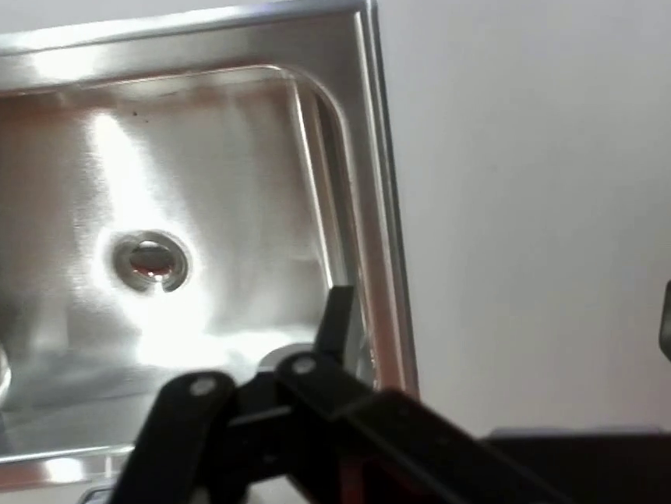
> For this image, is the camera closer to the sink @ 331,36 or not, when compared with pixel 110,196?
yes
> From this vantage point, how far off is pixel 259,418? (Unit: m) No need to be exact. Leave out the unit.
0.11
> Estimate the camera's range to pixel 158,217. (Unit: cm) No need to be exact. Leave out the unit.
54
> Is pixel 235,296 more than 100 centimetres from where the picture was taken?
no
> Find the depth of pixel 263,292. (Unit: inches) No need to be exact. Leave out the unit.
22
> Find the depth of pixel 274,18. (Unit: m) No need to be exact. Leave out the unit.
0.35
